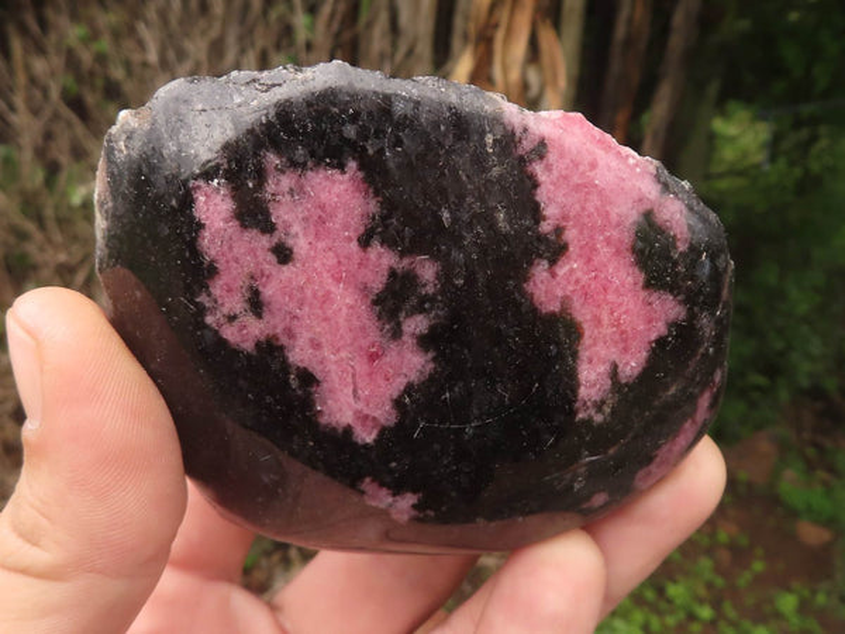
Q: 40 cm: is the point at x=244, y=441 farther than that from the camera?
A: nope
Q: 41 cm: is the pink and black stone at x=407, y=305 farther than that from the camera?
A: nope
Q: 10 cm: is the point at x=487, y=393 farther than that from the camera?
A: yep
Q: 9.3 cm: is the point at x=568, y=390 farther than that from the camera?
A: yep
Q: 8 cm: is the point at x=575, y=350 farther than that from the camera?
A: yep
